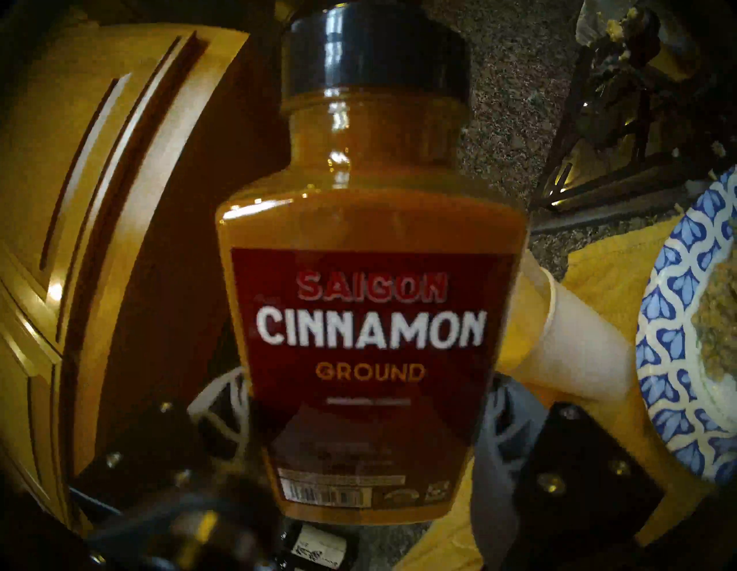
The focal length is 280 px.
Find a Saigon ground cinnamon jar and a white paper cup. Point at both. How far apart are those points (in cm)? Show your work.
Saigon ground cinnamon jar: pixel (369, 262), depth ~ 6.2 cm
White paper cup: pixel (582, 357), depth ~ 17.4 cm
Offset across the image ~ 15.5 cm
Depth offset = 17.4 - 6.2 = 11.2 cm
Distance = sqrt(offset across the image**2 + depth offset**2) = sqrt(15.5**2 + 11.2**2) = 19.1 cm
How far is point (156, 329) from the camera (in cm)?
34.9
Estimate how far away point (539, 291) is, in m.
0.18
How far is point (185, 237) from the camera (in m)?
0.33
